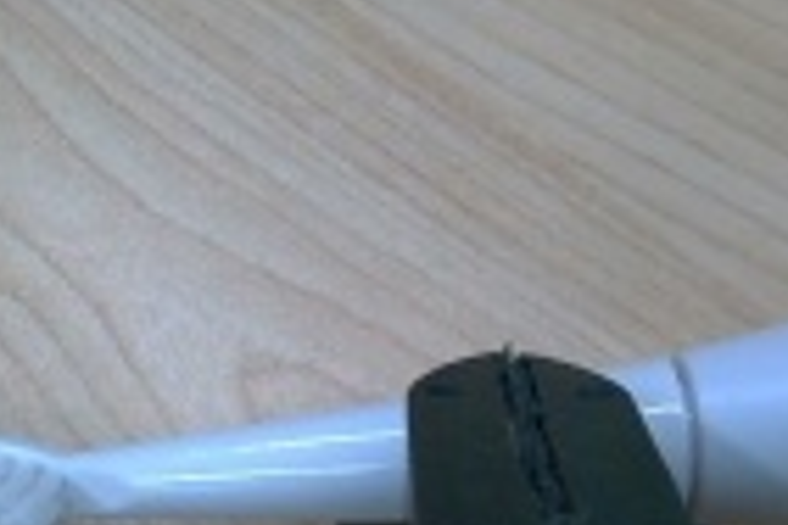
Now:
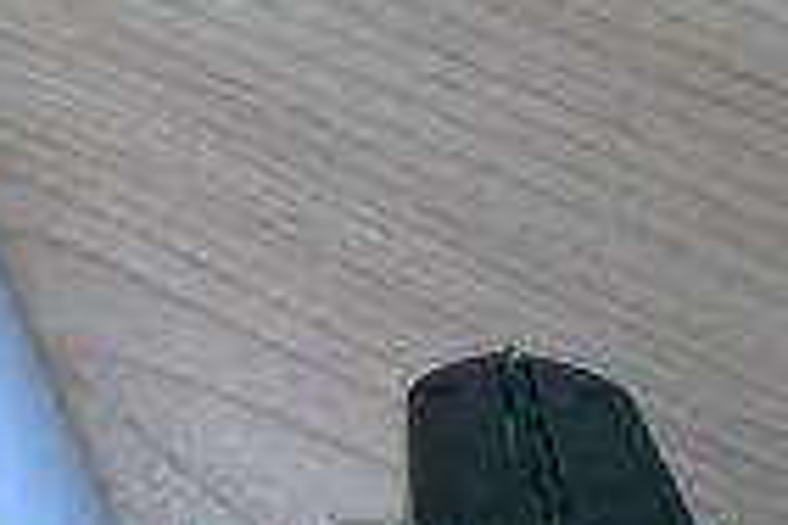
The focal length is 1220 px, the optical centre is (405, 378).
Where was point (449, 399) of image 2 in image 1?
on the gripper
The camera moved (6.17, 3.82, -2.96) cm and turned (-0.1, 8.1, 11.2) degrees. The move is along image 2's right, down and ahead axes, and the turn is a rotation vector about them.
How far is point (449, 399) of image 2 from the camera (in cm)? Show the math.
In image 1: it moves with the camera, so can't triangulate
Depth by eye ~ 10.2 cm
